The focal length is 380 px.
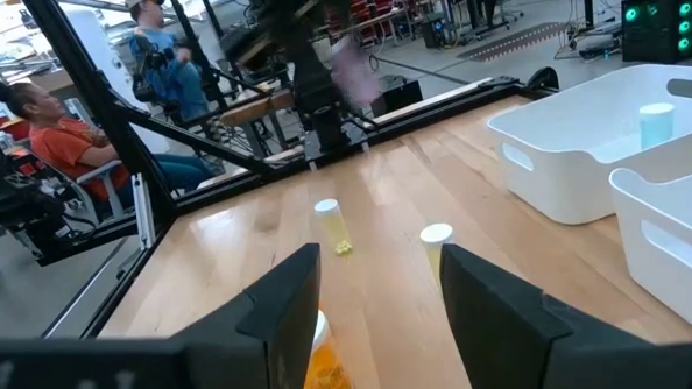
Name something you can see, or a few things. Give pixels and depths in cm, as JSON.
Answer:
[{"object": "table", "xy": [246, 267], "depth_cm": 45.0}, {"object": "pale blue bottle", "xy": [656, 122], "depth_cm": 33.9}]

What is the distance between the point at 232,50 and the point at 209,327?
38.5 centimetres

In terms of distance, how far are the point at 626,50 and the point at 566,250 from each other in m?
3.12

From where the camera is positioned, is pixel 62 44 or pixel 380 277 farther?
pixel 62 44

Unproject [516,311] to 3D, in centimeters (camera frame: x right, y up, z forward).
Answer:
(3.0, -2.1, 6.7)

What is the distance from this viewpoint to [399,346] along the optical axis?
272 mm

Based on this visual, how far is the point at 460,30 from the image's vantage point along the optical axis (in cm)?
434.3

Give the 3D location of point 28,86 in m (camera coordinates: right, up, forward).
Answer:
(-1.616, 0.549, 1.936)

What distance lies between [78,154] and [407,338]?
2.14m

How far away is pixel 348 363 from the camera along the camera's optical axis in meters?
0.27

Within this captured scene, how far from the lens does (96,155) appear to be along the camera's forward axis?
1882 millimetres

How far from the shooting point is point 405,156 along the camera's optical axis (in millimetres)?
590

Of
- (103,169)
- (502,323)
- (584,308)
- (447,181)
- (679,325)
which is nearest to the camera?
(502,323)

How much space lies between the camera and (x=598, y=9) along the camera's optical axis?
335.6 cm

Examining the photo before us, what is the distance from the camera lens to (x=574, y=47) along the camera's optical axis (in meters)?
3.09

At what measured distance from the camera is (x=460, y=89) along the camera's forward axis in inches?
29.71

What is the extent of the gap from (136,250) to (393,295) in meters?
0.48

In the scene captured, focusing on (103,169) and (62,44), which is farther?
(103,169)
